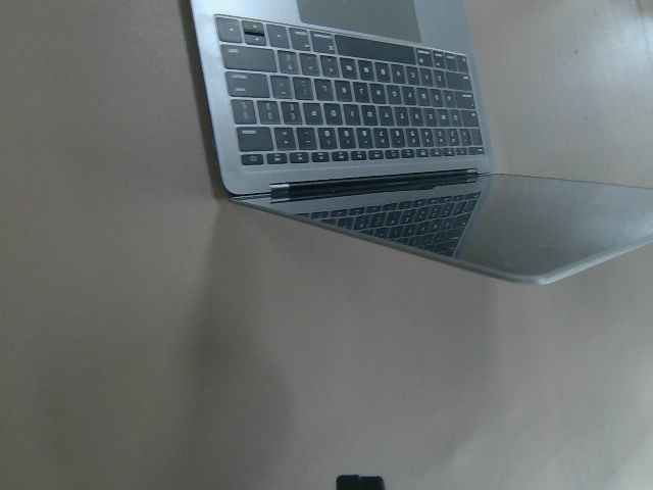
So how far is the point at (287, 192) from the point at (202, 355)? (in inches) Return JSON.
Answer:
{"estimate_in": 4.8}
Depth reading at the point at (287, 192)? (in inches) Return JSON.
Answer:
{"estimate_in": 13.0}
Distance of the point at (507, 44) from the lens? (in inches) Return JSON.
Answer:
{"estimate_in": 21.5}
